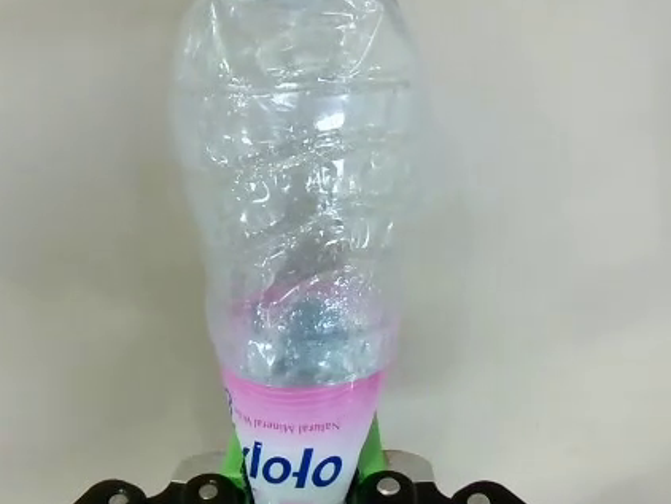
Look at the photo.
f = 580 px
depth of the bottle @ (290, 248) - 11 centimeters
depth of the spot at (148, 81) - 14 centimeters
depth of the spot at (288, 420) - 11 centimeters
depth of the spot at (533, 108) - 16 centimeters
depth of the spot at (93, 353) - 16 centimeters
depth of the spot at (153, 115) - 14 centimeters
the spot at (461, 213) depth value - 17 centimeters
